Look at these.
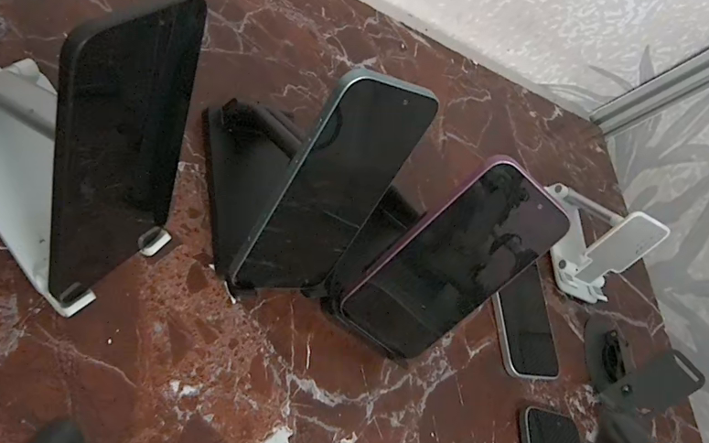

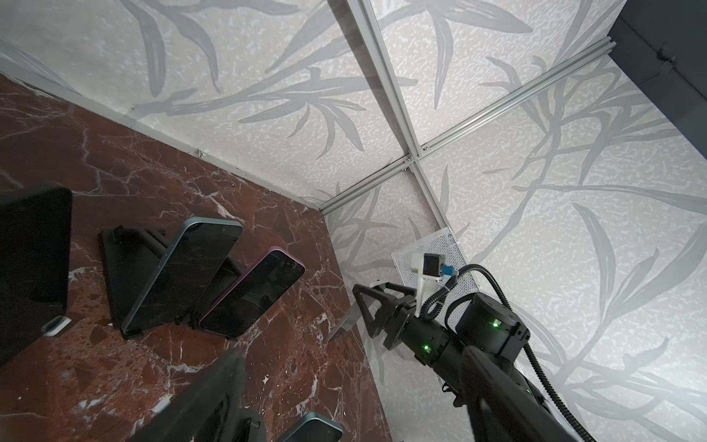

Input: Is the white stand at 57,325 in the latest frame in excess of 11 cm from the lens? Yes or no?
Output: yes
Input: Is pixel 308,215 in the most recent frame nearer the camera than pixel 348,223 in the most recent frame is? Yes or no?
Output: yes
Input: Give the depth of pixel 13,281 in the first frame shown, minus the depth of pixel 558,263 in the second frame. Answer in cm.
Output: -33.8 cm
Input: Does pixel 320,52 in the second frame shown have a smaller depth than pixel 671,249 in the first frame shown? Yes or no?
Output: yes
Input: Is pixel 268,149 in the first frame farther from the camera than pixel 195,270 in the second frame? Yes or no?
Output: yes
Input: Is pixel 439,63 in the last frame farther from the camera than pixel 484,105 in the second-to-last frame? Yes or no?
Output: no
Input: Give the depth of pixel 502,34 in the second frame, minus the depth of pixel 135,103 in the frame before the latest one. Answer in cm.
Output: 28.7 cm
